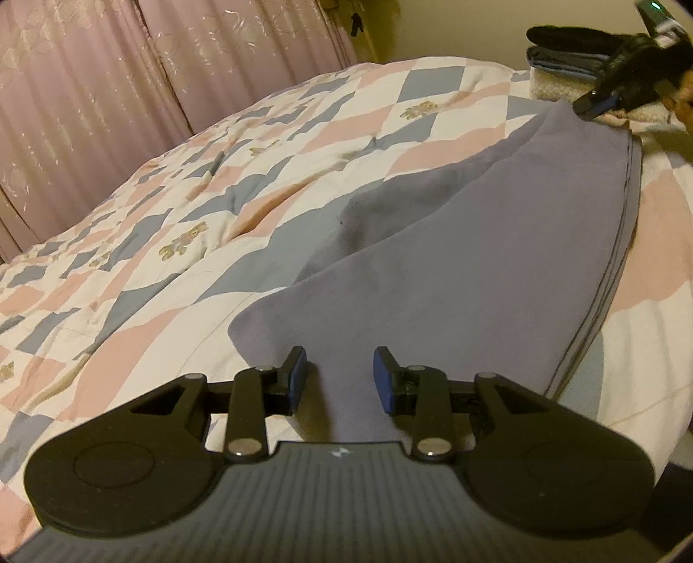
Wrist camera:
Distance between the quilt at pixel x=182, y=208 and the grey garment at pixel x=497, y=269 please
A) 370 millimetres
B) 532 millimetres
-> B
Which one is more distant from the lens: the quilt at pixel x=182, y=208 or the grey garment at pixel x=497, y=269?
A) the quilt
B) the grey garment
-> A
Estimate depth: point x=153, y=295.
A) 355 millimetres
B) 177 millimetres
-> A
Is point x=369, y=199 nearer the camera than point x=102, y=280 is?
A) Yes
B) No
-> A
